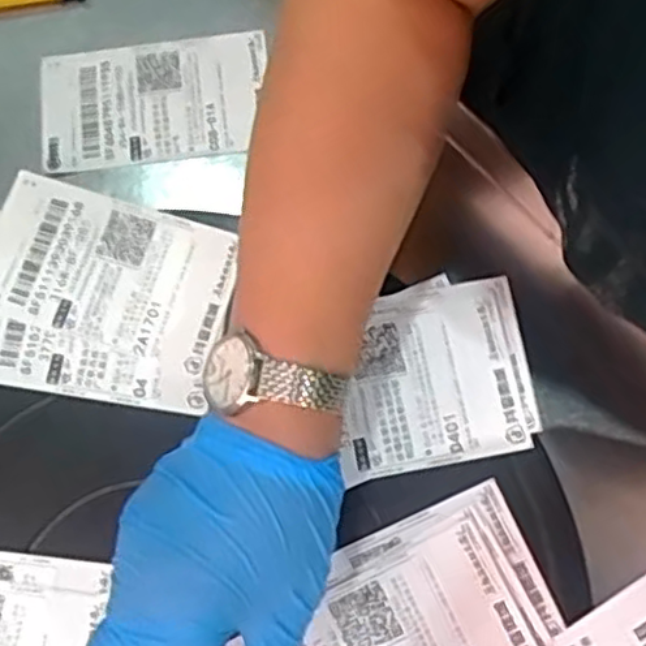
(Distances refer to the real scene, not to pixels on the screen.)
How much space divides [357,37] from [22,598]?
11.46 inches

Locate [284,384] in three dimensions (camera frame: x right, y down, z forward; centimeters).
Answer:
(-1.4, 2.2, 30.2)

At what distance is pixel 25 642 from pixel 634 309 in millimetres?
300

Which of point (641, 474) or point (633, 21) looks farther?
point (641, 474)

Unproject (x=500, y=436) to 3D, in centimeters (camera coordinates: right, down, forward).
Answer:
(8.3, 5.3, 39.0)

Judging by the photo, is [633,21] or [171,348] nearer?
[633,21]

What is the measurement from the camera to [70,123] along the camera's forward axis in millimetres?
457

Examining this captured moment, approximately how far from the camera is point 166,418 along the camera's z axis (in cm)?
39.7

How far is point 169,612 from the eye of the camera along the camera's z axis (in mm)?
281

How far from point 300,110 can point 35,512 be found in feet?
0.751

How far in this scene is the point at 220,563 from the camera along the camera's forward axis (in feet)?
0.938

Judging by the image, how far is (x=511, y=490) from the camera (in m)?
0.386

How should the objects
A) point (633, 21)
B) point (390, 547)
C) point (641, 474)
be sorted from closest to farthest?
point (633, 21), point (390, 547), point (641, 474)

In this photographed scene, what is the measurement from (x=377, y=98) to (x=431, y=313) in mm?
126

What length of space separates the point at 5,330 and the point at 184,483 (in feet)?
0.530

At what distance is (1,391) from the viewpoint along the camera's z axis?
15.90 inches

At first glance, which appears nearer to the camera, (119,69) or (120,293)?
(120,293)

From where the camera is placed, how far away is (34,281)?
0.416 metres

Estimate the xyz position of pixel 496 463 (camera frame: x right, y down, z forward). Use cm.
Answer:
(8.1, 6.5, 38.8)

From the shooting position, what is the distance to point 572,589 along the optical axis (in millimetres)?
375

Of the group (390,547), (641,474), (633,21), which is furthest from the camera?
(641,474)

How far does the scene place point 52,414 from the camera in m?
0.402

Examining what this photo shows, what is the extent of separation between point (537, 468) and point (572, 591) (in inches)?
2.15
